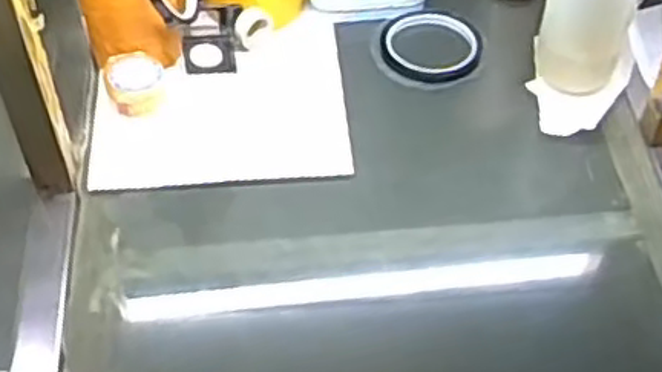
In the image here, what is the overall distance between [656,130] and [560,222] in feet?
0.43

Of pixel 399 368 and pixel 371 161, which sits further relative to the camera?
pixel 371 161

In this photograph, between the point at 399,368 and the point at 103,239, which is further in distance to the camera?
the point at 103,239

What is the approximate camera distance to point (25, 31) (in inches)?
23.98

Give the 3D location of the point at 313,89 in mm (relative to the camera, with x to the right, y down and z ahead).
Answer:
(-16, -87, 818)

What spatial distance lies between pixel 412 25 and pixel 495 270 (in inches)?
15.51

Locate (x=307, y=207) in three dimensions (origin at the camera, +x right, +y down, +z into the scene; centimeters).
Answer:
(-1.9, 1.8, 71.7)

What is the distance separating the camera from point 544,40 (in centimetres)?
80.8

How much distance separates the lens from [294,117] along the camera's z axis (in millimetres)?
792

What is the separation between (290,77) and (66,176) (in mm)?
229

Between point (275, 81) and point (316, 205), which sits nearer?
point (316, 205)

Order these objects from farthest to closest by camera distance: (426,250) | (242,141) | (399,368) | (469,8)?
(469,8), (242,141), (426,250), (399,368)

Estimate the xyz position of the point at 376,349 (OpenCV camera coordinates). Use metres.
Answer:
(0.032, 0.114, 0.611)

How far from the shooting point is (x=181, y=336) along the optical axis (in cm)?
63.4

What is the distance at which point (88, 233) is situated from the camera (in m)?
0.70

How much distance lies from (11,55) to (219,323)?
0.23m

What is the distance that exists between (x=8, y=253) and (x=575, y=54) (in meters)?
0.51

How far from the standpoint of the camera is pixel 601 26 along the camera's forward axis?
78.0 centimetres

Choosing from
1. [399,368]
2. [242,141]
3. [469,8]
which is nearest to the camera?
[399,368]

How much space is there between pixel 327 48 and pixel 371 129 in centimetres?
10.4

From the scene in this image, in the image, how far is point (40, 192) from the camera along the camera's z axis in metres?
0.73

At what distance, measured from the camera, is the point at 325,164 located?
2.452 ft

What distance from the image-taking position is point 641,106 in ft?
2.66
